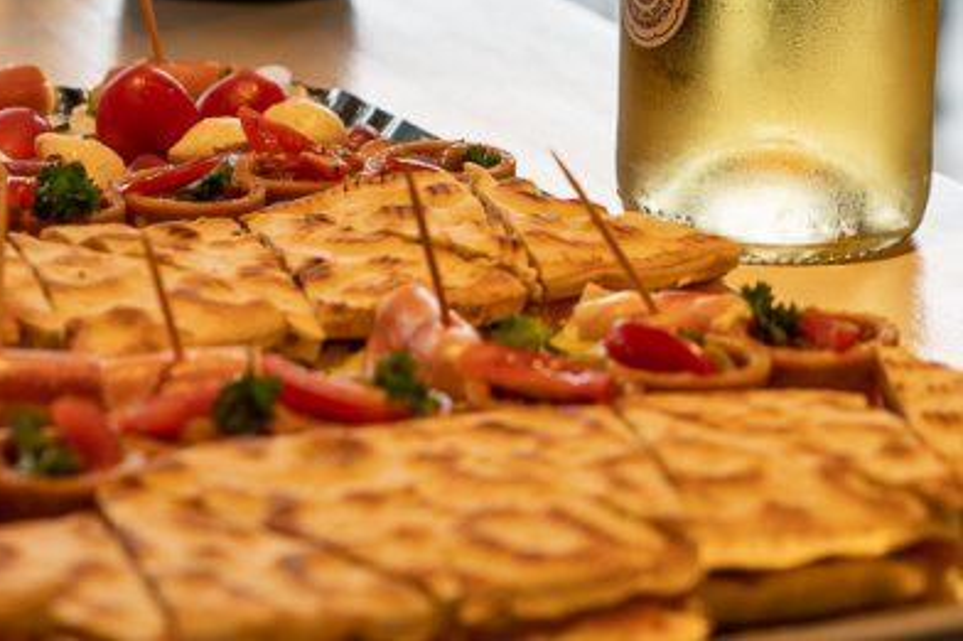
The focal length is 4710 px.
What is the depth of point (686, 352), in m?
1.044
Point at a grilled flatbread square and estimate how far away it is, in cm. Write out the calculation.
Pixel: (460, 509)
Edge pixels: (106, 499), (691, 548)
Size in the image = √((691 − 106)² + (548 − 499)²) = 587 px
True size ≈ 11.7 cm
Depth = focal length × true size / size in the image = 4710 × 11.7 / 587 = 93.9 cm
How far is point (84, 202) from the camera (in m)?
1.163
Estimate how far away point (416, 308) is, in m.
1.070
